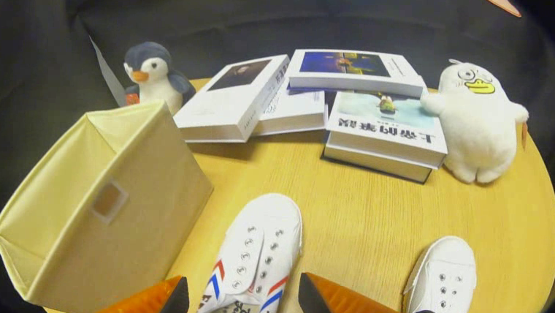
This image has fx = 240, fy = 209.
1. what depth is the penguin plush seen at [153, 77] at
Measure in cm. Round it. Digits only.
40
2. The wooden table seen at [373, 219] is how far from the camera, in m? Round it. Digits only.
0.27
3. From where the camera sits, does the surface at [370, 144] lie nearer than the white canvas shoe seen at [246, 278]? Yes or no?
no
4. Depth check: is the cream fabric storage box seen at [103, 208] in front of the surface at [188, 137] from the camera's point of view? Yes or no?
yes
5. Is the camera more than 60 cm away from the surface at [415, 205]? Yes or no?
no
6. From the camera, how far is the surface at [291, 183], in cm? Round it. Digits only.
34
